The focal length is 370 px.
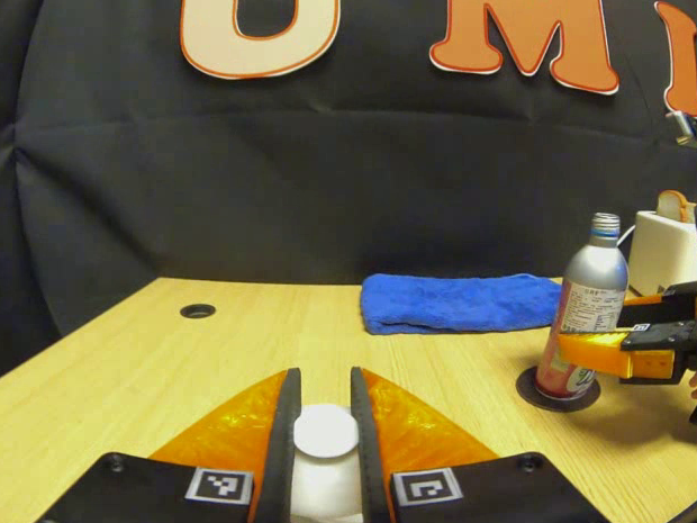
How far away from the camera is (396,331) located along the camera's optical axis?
18.59 inches

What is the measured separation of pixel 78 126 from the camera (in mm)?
467

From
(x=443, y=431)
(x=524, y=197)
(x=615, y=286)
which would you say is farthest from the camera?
(x=524, y=197)

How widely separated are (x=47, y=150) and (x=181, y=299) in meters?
0.41

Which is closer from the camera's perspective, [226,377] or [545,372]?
[545,372]

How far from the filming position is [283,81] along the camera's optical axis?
0.49 metres

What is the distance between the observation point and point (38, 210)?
484 millimetres

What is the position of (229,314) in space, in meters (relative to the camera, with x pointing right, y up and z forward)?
(-0.177, -0.094, 0.520)

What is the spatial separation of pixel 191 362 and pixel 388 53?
559 mm

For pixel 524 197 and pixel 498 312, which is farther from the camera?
pixel 524 197

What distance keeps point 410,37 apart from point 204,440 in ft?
1.92

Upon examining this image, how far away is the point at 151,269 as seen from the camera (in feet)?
2.05

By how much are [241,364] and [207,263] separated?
0.977ft

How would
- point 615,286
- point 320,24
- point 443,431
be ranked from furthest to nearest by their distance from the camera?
point 320,24 → point 615,286 → point 443,431

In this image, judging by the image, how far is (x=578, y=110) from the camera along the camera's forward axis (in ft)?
1.53

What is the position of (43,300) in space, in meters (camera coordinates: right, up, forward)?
(-0.608, -0.115, 0.530)

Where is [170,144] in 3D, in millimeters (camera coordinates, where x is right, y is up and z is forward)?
(-300, 218, 522)

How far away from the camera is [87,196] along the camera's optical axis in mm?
522

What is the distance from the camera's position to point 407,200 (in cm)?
56.3

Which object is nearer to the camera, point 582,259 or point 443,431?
point 443,431

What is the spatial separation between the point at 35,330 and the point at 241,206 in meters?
0.52

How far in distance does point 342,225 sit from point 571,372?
427 millimetres

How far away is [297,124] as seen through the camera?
51.8cm
